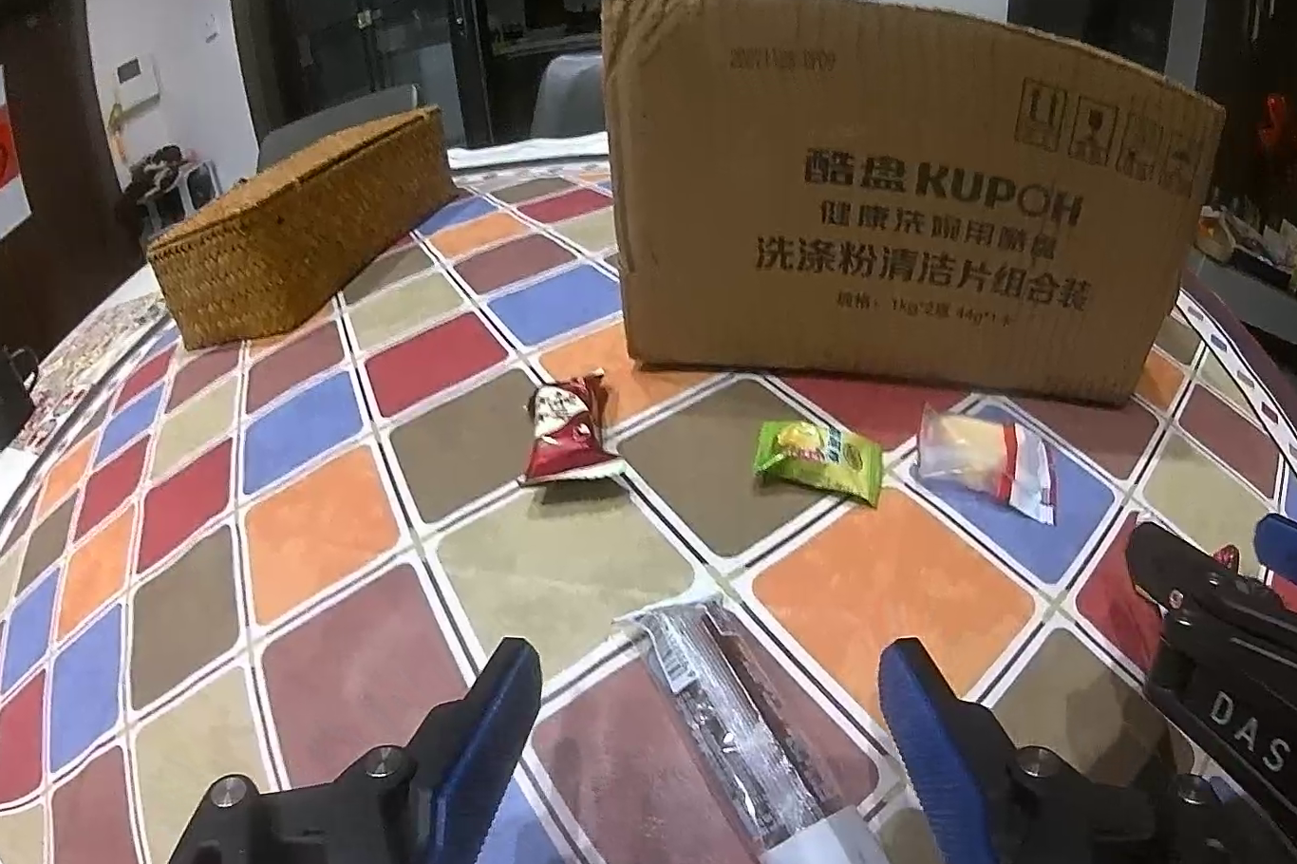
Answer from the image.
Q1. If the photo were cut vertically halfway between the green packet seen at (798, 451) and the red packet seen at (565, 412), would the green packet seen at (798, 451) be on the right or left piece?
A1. right

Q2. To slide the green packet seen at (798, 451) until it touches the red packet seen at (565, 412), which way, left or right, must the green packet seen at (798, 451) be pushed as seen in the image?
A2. left

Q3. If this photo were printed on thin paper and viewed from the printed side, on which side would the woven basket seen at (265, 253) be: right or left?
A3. left

